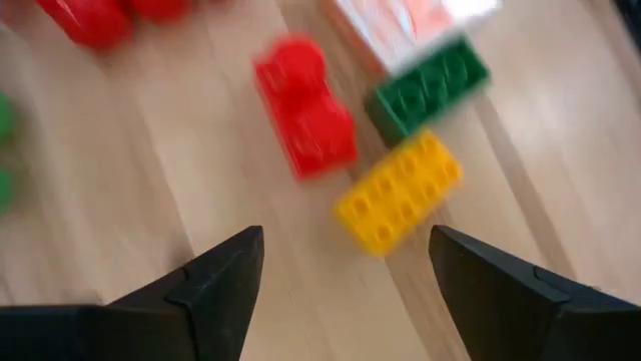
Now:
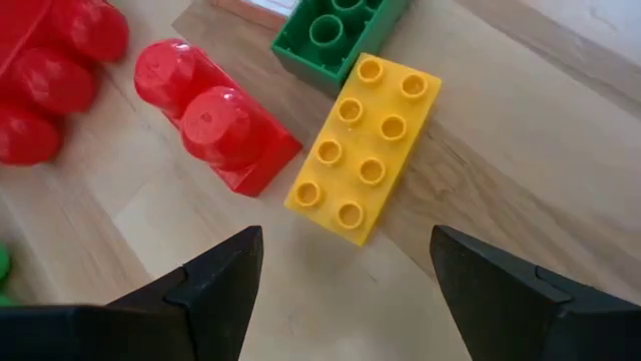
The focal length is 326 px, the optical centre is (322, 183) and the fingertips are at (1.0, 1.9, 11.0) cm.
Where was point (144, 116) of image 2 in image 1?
[221, 64]
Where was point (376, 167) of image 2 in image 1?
[409, 210]
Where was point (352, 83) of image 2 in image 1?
[415, 147]
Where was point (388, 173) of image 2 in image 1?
[414, 217]
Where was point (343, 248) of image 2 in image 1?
[350, 250]
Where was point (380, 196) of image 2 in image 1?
[404, 229]
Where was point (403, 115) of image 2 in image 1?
[438, 186]
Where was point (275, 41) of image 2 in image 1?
[377, 85]
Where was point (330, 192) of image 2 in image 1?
[375, 212]
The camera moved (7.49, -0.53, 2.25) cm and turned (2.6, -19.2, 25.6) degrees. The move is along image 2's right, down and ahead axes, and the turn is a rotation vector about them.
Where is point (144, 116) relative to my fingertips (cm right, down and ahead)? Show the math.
Same point in image 1: (221, 64)
Lens distortion: small
With the camera's turn undone = (221, 64) rotated by (-2.6, 19.2, -25.6) degrees = (296, 115)
Disparity in x = 296 − 144 = 152 px
Pixels from centre = 296 − 322 = -26 px
Depth = (focal length × move right − pixels from centre × move ahead) ÷ disparity = (326 × 7.49 − (-26) × 2.25) ÷ 152 = (2441.74 − (-58.5)) ÷ 152 = 2500.24 ÷ 152 = 16.4 cm
Right of the camera = (x − centre x) × depth ÷ focal length = (144 − 322) × 16.4 ÷ 326 = -9.0 cm
Down from the camera = (y − centre y) × depth ÷ focal length = (116 − 183) × 16.4 ÷ 326 = -3.4 cm
Offset = (right, down, depth) − fingertips = (-9.0, -3.4, 16.4) − (1.0, 1.9, 11.0) = (-10.0, -5.3, 5.4) cm
Between the fingers? no
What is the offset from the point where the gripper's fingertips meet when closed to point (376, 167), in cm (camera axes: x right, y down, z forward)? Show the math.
Same point in image 1: (409, 210)
Lens distortion: small
With the camera's turn undone = (409, 210) rotated by (-2.6, 19.2, -25.6) degrees = (547, 156)
Disparity in x = 547 − 376 = 171 px
Pixels from centre = 547 − 322 = 225 px
Depth = (focal length × move right − pixels from centre × move ahead) ÷ disparity = (326 × 7.49 − 225 × 2.25) ÷ 171 = (2441.74 − 506.25) ÷ 171 = 1935.49 ÷ 171 = 11.3 cm
Right of the camera = (x − centre x) × depth ÷ focal length = (376 − 322) × 11.3 ÷ 326 = 1.9 cm
Down from the camera = (y − centre y) × depth ÷ focal length = (167 − 183) × 11.3 ÷ 326 = -0.6 cm
Offset = (right, down, depth) − fingertips = (1.9, -0.6, 11.3) − (1.0, 1.9, 11.0) = (0.9, -2.5, 0.3) cm
Between the fingers? no
